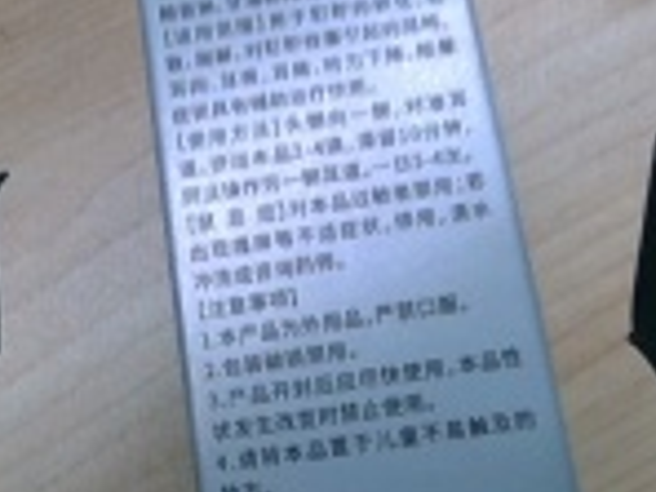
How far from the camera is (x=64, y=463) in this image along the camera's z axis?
181mm

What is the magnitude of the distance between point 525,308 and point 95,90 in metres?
0.126

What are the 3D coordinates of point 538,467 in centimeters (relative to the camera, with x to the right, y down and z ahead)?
(1.8, 1.9, 8.8)

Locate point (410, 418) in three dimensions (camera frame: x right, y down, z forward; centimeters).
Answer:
(0.7, 1.5, 8.9)

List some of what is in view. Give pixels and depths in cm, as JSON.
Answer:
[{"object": "untouched silver carton", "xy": [352, 254], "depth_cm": 9.0}]

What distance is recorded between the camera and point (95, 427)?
18.2cm

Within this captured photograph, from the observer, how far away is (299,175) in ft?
0.300

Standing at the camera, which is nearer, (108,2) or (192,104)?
(192,104)

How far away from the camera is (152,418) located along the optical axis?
183mm

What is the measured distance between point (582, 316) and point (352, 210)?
0.344 ft

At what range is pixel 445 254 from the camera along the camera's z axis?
0.091 metres

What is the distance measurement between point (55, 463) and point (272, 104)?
0.114 meters

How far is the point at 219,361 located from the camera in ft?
0.292

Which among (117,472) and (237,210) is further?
(117,472)

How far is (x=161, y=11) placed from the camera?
3.70 inches

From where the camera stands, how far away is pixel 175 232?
90mm

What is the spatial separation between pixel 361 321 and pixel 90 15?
0.422ft
